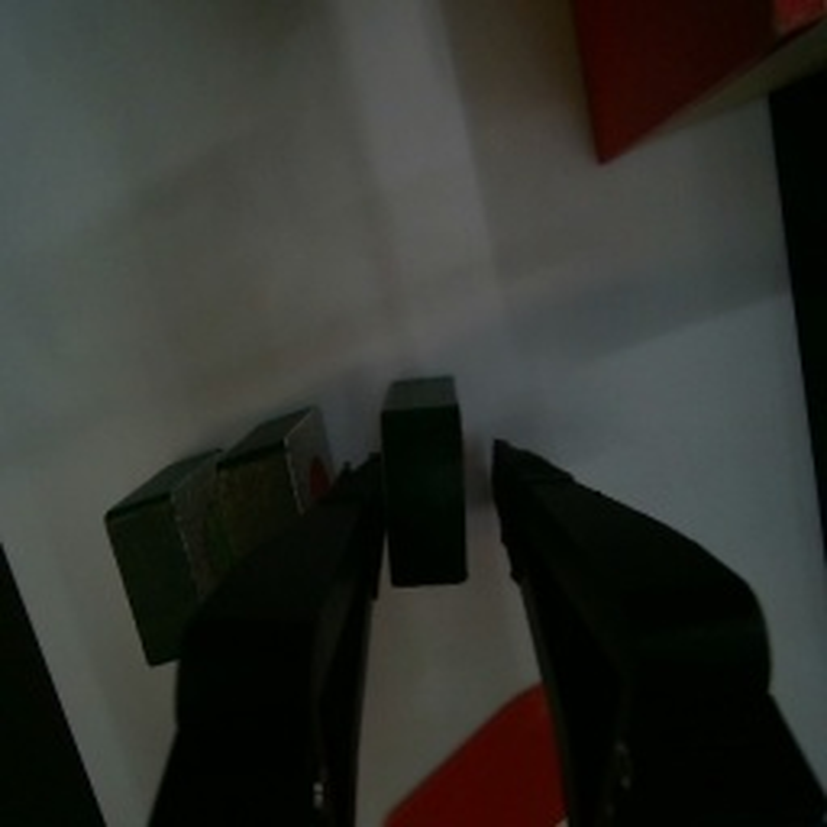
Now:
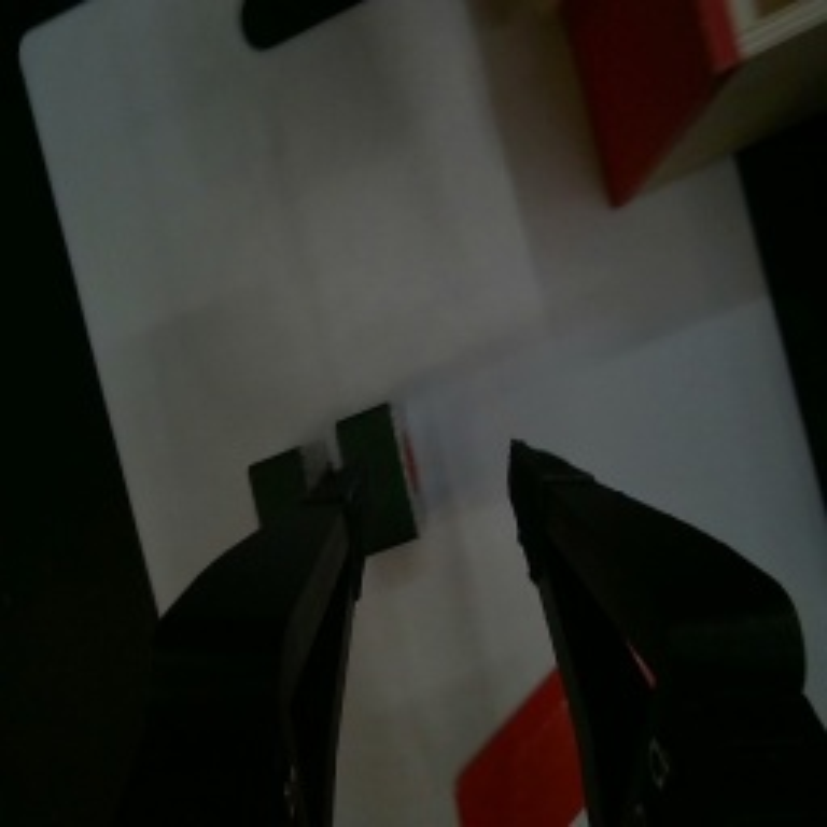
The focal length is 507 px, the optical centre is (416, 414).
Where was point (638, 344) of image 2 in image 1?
[558, 359]
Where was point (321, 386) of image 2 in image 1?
[189, 411]
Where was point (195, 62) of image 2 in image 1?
out of view
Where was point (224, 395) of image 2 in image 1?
[77, 423]
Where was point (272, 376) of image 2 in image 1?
[132, 401]
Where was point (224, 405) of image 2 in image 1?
[78, 434]
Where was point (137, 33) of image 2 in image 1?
out of view
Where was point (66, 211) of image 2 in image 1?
out of view
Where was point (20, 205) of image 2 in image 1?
out of view
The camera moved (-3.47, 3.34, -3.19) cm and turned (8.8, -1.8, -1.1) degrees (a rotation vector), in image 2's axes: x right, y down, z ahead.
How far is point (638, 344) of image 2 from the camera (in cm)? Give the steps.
Match in image 1: (558, 359)
Lens distortion: small, but non-square pixels can throw off triangulation
Depth by eye ~ 19.6 cm
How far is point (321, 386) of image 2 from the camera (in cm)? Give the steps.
Match in image 1: (189, 411)
Lens distortion: small
Corrected for the turn = (189, 411) rotated by (-8.8, 1.8, 1.1) degrees = (205, 485)
Parallax in x = 205 - 321 = -116 px
Pixels from centre = 205 - 416 = -211 px
Depth = (focal length * move right - pixels from centre * move ahead) / parallax = (507 * (-3.47) - (-211) * (-3.19)) / (-116) = (-1759.29 - 673.09) / (-116) = -2432.38 / (-116) = 21.0 cm
